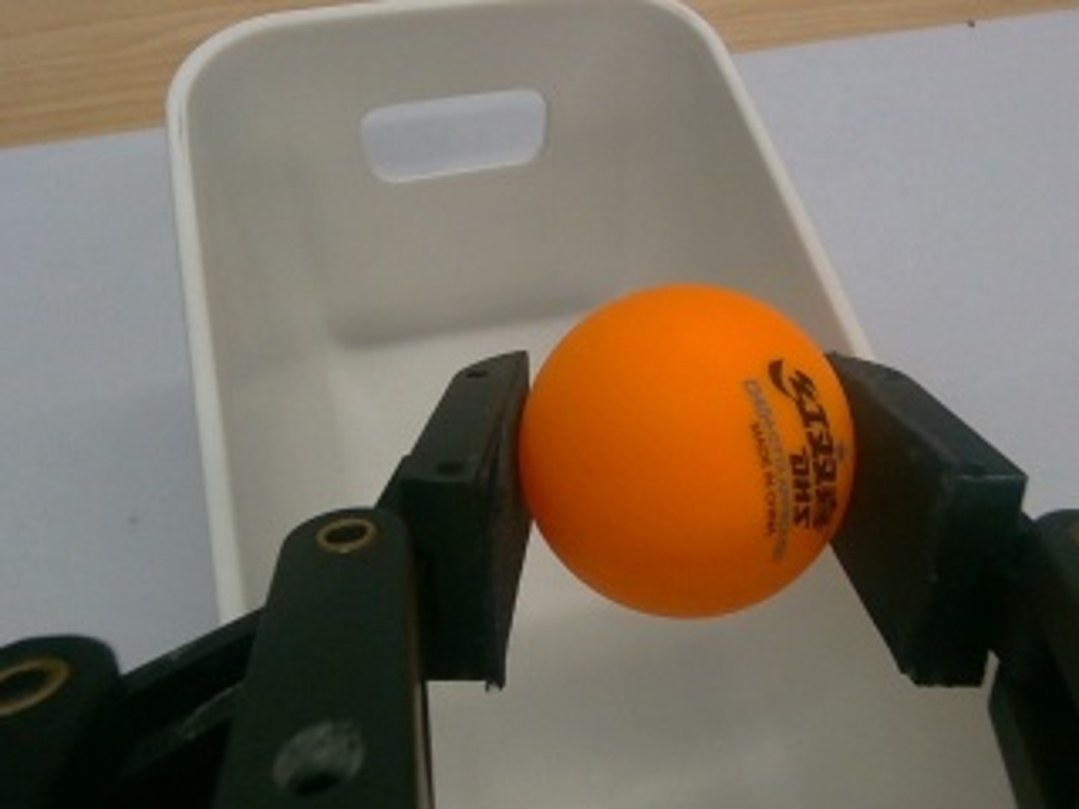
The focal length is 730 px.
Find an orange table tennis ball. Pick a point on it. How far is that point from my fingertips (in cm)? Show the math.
Where the fingertips would meet: pixel (665, 417), depth ≈ 11.2 cm
Orange table tennis ball: pixel (686, 426), depth ≈ 8.3 cm
Ahead = object depth − fingertip depth = 8.3 − 11.2 = -2.9 cm
Right of the fingertips ≈ 0.0 cm
Down from the fingertips ≈ 0.0 cm
Straight-line distance = √(ahead² + right² + down²) = √((-2.9)² + 0.0² + 0.0²) = 2.9 cm
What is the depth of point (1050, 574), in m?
0.07
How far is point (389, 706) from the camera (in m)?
0.05
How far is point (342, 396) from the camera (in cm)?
20.2
